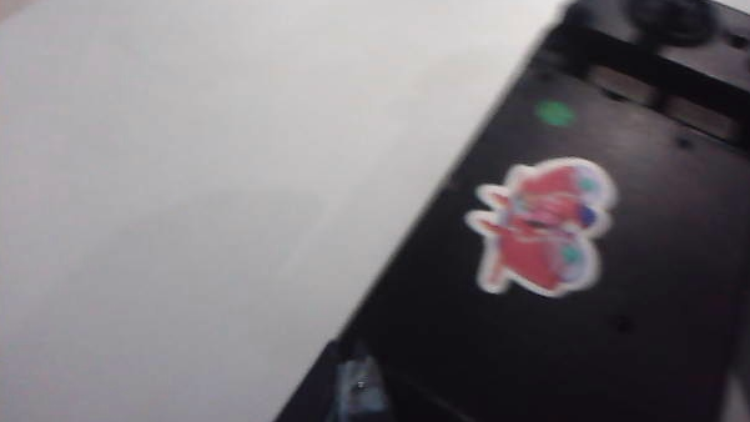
How much do the fingers need to go left or right to get in line with the green light at x=553, y=112? Use meters. Answer: right by 0.056
Ignoring left-right and up-down, how far ahead of the fingers along the tool axis is the green light at x=553, y=112? Use meters. Just the number. Answer: 0.091
